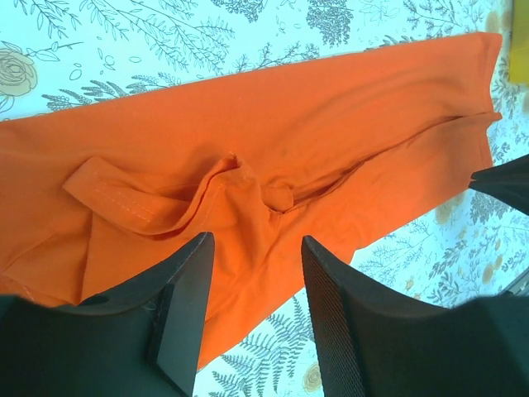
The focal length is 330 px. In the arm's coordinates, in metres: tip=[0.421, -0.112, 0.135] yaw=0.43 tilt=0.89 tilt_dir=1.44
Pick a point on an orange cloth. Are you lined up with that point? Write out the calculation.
Orange cloth: at (350, 145)
Going straight down, the gripper lands at: (179, 207)
Gap right in the image ≈ 0.183 m
Gap up in the image ≈ 0.046 m
Image right, in the arm's axes = (cos(yaw), sin(yaw)) = (cos(0.43), sin(0.43)) = (0.909, 0.417)
Image up, in the arm's axes = (-sin(yaw), cos(yaw)) = (-0.417, 0.909)
Move = gap right × image right + gap up × image up = 0.183 × (0.909, 0.417) + 0.046 × (-0.417, 0.909) = (0.147, 0.118) m
New position = tip + move = (0.421, -0.112) + (0.147, 0.118) = (0.568, 0.006) m
Distance to move = √(0.147² + 0.118²) = 0.189 m
Lined up (within 0.02 m)? 0.189 ≥ 0.02, so no
